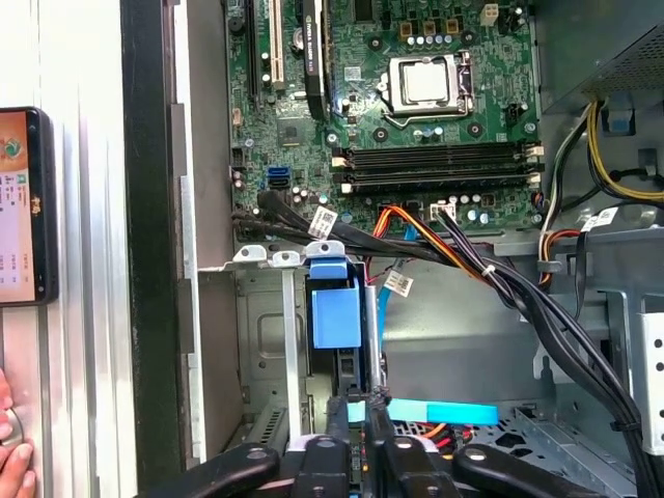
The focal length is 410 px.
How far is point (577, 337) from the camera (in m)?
0.23
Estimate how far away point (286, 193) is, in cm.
32.5
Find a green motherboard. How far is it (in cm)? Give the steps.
Location: (369, 33)
Opposite edges: (230, 116), (537, 116)
Size in the image = 537 - 230 = 307 px
Real size ≈ 24.5 cm
Depth = focal length * real size / size in the image = 410 * 24.5 / 307 = 32.7 cm
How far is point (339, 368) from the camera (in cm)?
18.7
